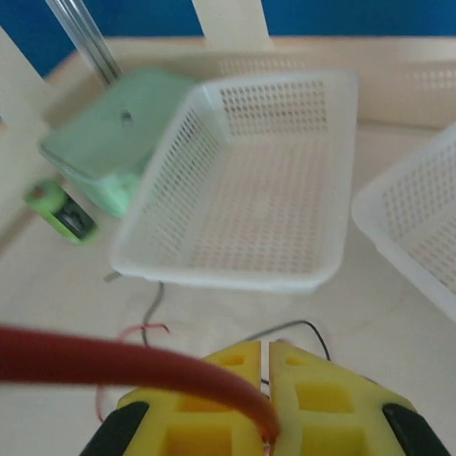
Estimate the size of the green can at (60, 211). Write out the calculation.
Actual size ≈ 10.9 cm
Edge pixels: (34, 185), (87, 238)
Size in pixels = √((87 - 34)² + (238 - 185)²) = 75 px
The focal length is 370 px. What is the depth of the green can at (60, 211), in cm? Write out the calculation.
Depth = focal length × actual size / size in pixels = 370 × 10.9 / 75 = 53.8 cm
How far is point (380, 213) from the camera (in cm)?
40.2
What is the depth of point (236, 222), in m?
0.53
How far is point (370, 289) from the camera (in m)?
0.43
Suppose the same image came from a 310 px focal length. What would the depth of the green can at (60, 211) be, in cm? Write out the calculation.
Depth = focal length × actual size / size in pixels = 310 × 10.9 / 75 = 45.1 cm
